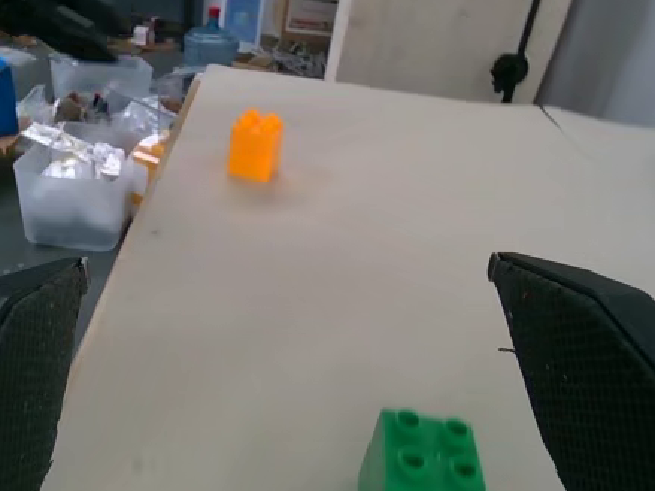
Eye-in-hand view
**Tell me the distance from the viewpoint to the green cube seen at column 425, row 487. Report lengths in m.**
Its depth is about 0.184m.

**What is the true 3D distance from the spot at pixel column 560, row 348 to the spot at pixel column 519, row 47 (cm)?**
Best guess: 113.1cm.

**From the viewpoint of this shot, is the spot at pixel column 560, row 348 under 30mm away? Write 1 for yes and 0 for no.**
0

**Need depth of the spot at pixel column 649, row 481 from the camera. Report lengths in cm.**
It's 7.0cm away.

